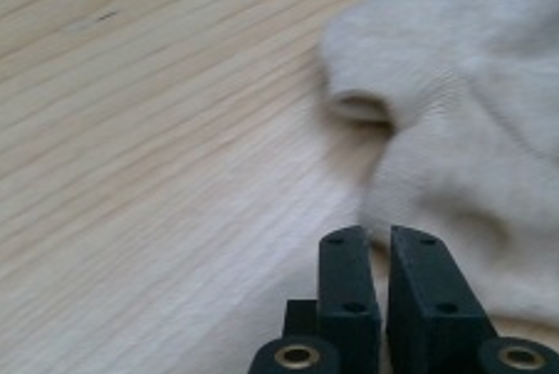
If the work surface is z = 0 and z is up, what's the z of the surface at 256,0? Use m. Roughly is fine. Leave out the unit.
0.00
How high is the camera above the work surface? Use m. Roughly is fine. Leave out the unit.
0.11
